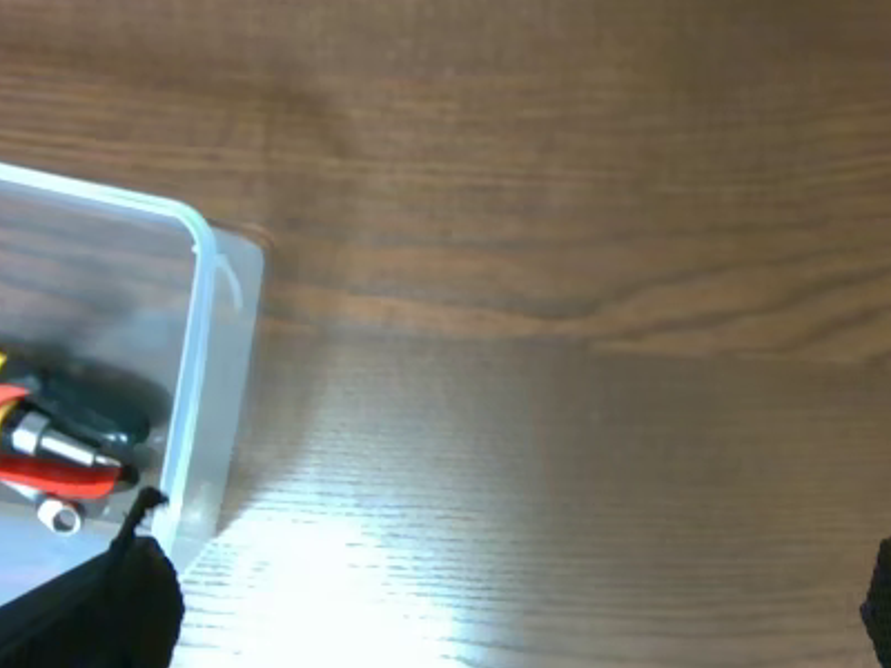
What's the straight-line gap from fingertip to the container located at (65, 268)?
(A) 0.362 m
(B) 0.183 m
A

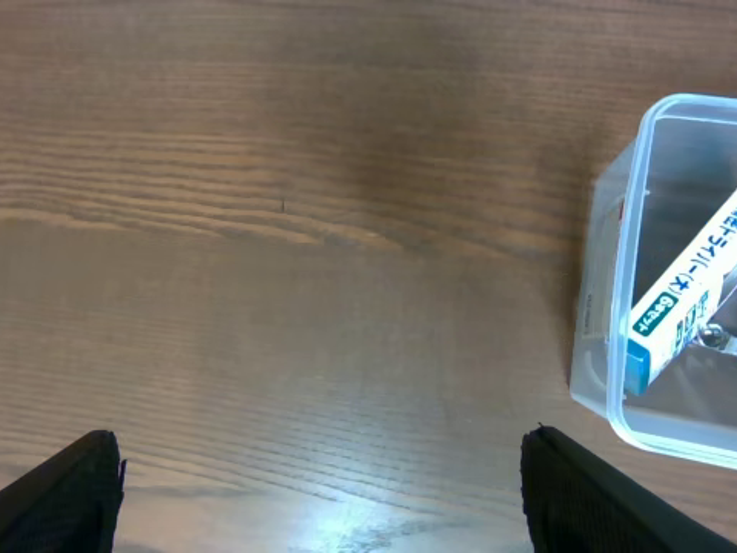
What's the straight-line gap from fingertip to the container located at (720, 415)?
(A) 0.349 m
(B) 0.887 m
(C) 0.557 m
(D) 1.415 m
A

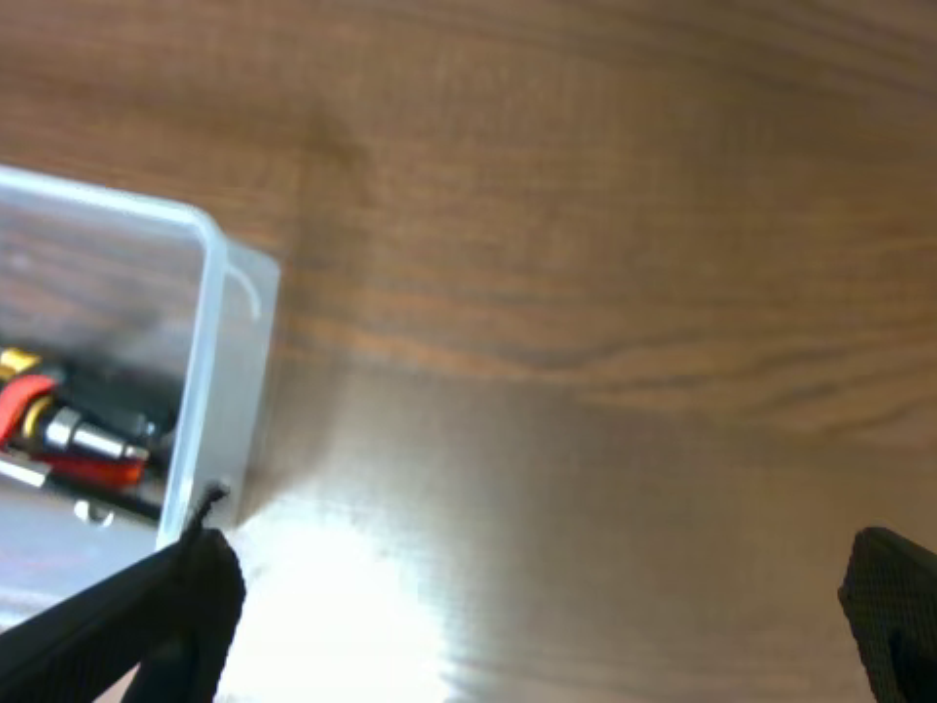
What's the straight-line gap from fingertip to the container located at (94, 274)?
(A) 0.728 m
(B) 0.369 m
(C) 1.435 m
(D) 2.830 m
B

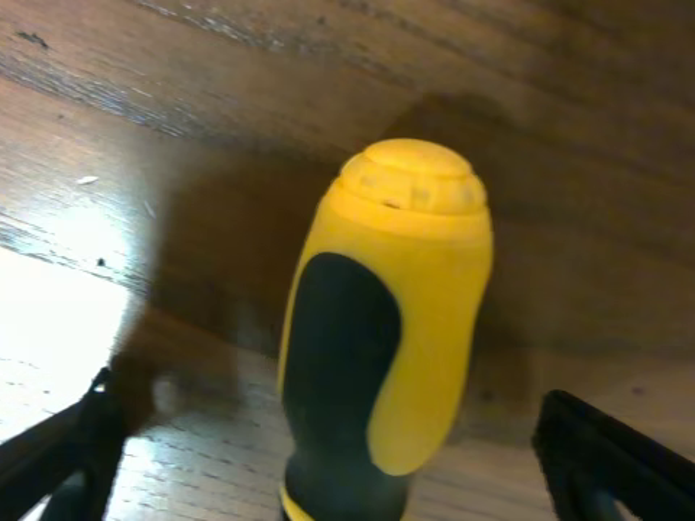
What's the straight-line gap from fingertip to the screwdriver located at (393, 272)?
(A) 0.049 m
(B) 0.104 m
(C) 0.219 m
A

